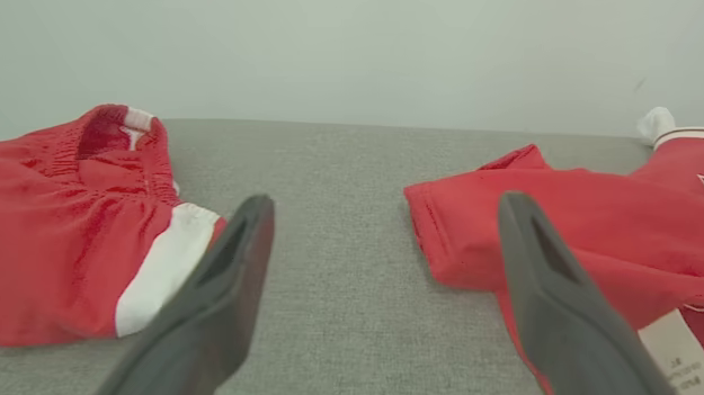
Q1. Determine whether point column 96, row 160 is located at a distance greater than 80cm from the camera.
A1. no

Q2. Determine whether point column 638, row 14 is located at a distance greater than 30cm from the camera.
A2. yes

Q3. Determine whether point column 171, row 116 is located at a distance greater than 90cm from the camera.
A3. no

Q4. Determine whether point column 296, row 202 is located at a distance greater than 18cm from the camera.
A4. yes

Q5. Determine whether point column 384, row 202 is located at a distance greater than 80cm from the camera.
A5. no

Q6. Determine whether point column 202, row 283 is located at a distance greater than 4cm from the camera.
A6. yes

